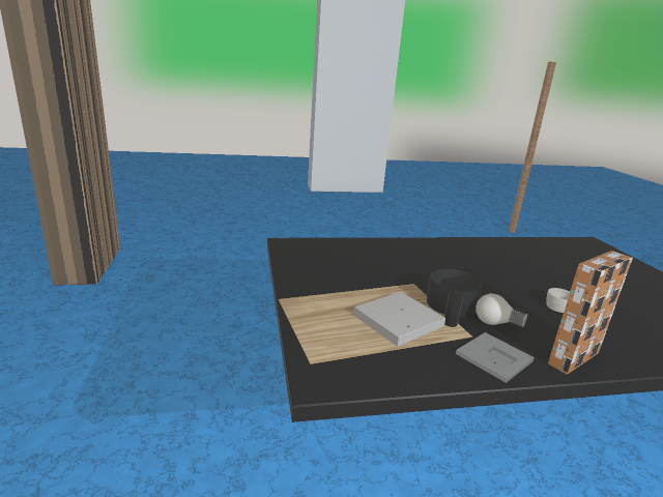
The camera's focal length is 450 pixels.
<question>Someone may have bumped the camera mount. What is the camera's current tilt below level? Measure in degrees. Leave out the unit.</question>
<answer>23</answer>
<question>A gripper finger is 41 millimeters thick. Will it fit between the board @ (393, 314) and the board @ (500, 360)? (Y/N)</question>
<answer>Y</answer>
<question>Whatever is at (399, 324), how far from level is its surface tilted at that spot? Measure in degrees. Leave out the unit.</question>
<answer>0</answer>
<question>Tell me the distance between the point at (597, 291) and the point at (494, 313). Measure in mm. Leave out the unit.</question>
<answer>183</answer>
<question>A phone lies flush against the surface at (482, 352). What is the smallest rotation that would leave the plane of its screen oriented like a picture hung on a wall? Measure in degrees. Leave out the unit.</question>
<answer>90</answer>
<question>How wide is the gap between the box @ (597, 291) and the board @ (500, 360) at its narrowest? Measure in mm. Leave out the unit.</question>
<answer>23</answer>
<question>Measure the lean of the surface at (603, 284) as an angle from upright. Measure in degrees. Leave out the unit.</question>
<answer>0</answer>
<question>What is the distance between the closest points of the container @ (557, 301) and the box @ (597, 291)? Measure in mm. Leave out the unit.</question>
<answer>111</answer>
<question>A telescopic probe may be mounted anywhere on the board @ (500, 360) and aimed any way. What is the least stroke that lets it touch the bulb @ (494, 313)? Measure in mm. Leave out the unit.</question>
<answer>29</answer>
